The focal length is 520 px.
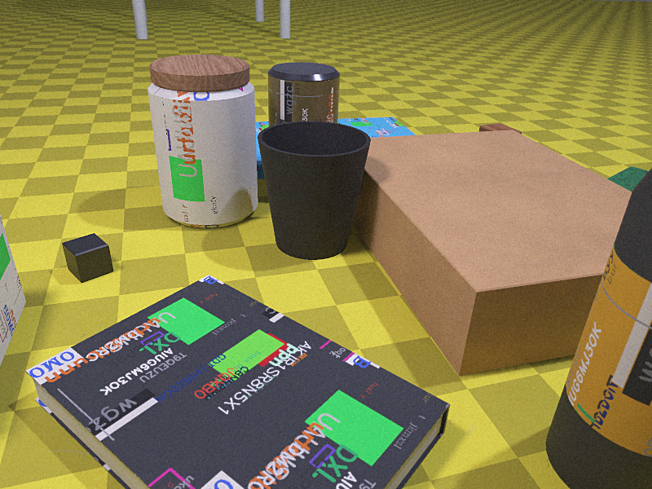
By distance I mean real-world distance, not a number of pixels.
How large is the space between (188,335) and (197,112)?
0.615 feet

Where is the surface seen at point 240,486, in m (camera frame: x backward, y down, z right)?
(-0.217, 0.100, -0.036)

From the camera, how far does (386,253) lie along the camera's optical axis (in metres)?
0.400

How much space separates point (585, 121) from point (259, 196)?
56.7 centimetres

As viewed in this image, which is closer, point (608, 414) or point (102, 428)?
point (608, 414)

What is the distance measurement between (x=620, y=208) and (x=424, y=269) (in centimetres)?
16.1

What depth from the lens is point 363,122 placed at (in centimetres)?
70.5

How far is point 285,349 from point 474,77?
0.946 metres

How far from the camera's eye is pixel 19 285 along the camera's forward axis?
34.5 centimetres

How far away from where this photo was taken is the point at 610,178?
0.491 meters

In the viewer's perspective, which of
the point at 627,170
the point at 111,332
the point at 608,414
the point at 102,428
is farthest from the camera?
the point at 627,170

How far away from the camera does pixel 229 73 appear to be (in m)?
0.405

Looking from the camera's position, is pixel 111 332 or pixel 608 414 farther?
pixel 111 332

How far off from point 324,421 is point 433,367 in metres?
0.094

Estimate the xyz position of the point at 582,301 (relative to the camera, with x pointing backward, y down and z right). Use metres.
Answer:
(-0.306, 0.033, 0.150)

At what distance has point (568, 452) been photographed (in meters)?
0.243

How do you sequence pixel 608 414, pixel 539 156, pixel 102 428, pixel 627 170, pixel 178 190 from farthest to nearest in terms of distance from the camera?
pixel 627 170 > pixel 539 156 > pixel 178 190 > pixel 102 428 > pixel 608 414

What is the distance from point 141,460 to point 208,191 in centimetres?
25.3

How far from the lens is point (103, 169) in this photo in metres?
0.568

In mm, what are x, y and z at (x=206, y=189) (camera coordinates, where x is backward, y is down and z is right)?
(-436, -46, -99)

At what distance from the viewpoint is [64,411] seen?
25.8 cm

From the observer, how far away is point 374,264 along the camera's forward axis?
41.6 cm
